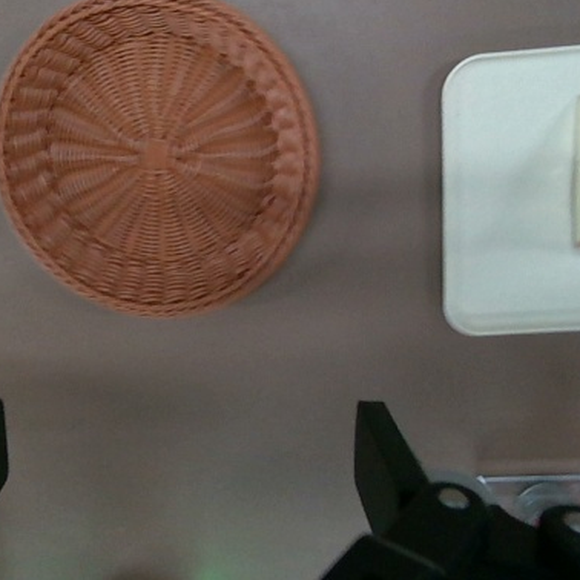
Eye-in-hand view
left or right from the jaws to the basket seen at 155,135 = left
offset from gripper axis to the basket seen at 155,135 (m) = left: 0.055, up: 0.064
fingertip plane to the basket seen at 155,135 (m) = 0.411
